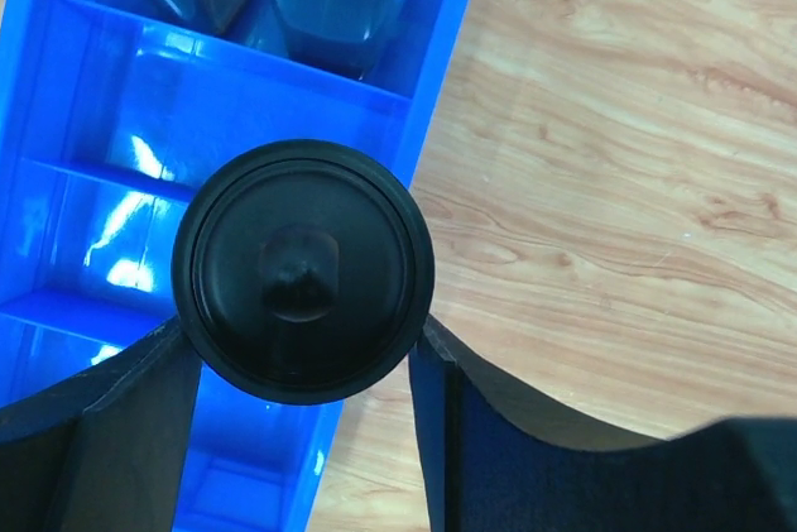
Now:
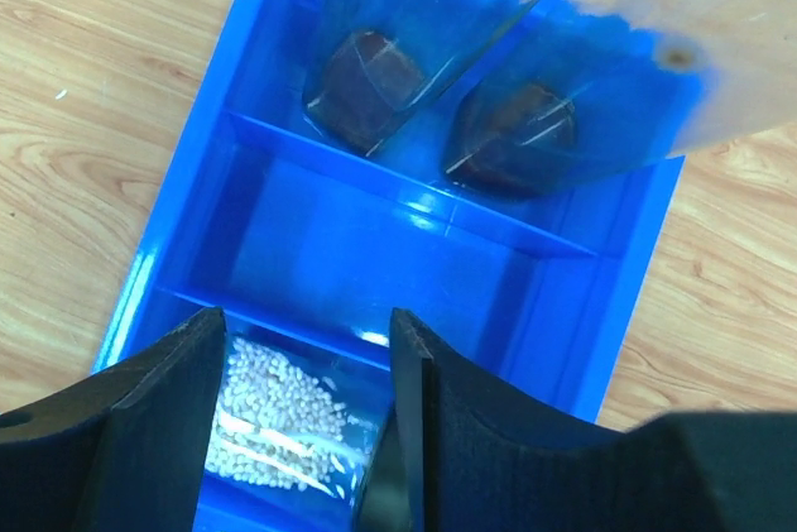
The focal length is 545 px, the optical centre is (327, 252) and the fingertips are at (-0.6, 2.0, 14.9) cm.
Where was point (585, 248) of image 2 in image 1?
[395, 94]
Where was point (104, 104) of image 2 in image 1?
out of view
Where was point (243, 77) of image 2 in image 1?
out of view
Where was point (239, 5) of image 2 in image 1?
out of view
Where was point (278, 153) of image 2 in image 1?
[131, 35]
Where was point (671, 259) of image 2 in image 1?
[516, 124]
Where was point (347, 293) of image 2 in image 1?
[211, 155]
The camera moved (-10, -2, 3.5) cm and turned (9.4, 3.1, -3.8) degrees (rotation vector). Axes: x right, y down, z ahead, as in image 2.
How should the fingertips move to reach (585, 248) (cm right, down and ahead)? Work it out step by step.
Same point in image 1: (395, 94)
Lens distortion: small
Corrected for the turn = (395, 94) rotated by (-9.4, -3.1, 3.8) degrees = (371, 192)
Parallax in x = 371 - 585 = -214 px
Pixels from centre = 371 - 327 = 44 px
Depth = (focal length × move right - pixels from centre × move ahead) / parallax = (545 × (-10) - 44 × 3.5) / (-214) = (-5450 - 154) / (-214) = -5604 / (-214) = 26.2 cm
Right of the camera = (x - centre x) × depth / focal length = (585 - 327) × 26.2 / 545 = 12.4 cm
Down from the camera = (y - centre y) × depth / focal length = (248 - 252) × 26.2 / 545 = -0.2 cm
From the fingertips = (right, down, depth) - fingertips = (12.4, -0.2, 26.2) - (-0.6, 2.0, 14.9) = (13.0, -2.2, 11.3) cm
Between the fingers? no
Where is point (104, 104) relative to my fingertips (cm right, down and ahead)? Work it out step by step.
Same point in image 1: out of view, so can't triangulate
Depth by eye ≈ 29.4 cm
Right of the camera = (x - centre x) × depth / focal length = (104 - 327) × 29.4 / 545 = -12.0 cm
Down from the camera = (y - centre y) × depth / focal length = (104 - 252) × 29.4 / 545 = -8.0 cm
From the fingertips = (right, down, depth) - fingertips = (-12.0, -8.0, 29.4) - (-0.6, 2.0, 14.9) = (-11.4, -10.0, 14.5) cm
Between the fingers? no
